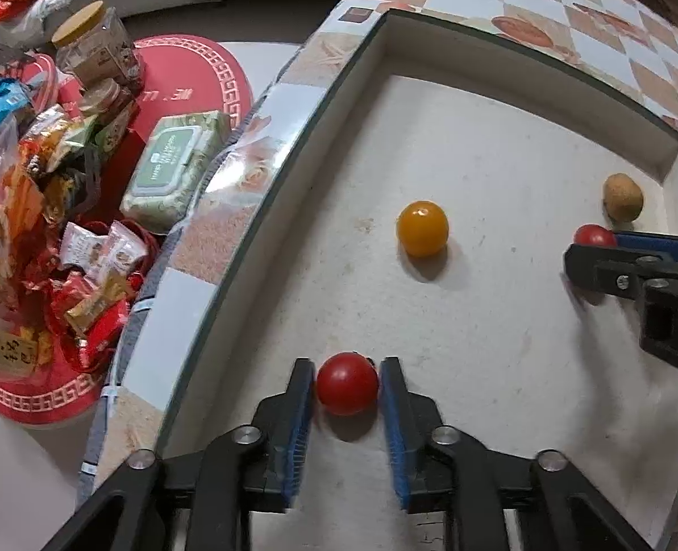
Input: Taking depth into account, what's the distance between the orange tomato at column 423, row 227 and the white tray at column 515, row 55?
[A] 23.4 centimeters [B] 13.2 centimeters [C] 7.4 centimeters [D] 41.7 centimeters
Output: B
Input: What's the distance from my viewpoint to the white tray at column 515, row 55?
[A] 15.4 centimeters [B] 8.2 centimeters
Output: A
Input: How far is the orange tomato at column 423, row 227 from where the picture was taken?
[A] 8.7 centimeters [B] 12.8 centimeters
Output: B
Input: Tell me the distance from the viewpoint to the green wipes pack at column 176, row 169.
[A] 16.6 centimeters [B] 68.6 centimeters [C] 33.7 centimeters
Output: C
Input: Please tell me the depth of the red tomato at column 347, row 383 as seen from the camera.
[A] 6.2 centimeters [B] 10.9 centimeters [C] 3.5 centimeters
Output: B
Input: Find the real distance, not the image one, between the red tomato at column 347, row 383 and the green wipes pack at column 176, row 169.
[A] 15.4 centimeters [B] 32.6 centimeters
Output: B
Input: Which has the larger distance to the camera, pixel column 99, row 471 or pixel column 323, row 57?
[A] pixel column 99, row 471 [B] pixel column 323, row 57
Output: B
